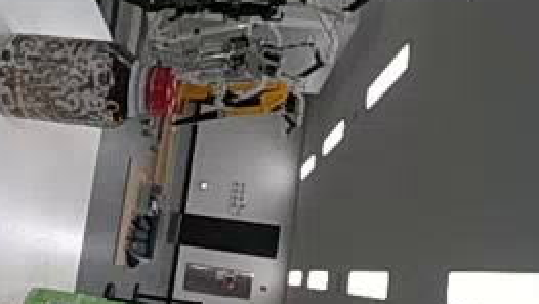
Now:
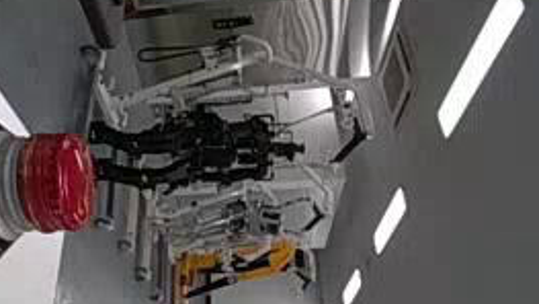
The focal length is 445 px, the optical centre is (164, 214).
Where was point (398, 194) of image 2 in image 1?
[404, 51]
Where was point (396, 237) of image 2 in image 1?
[389, 94]
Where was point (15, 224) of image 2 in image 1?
[141, 112]
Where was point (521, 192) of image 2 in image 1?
[517, 69]
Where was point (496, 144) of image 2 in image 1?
[516, 14]
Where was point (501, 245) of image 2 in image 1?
[478, 118]
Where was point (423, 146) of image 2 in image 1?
[443, 4]
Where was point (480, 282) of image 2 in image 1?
[448, 149]
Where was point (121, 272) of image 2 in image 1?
hidden
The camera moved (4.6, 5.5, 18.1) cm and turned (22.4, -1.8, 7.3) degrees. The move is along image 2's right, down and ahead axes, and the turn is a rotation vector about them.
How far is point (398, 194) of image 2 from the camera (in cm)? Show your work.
In image 1: (404, 51)
Lens distortion: small
Without the rotation = (404, 51) rotated by (-22.4, 1.8, -7.3) degrees = (393, 202)
Shift in y = 202 − 194 = 8 px, too small to triangulate
Depth ≈ 509.3 cm
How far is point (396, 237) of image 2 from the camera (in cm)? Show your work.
In image 1: (389, 94)
Lens distortion: small
Without the rotation = (389, 94) rotated by (-22.4, 1.8, -7.3) degrees = (392, 242)
Shift in y = 242 − 237 = 5 px, too small to triangulate
Depth ≈ 528.5 cm
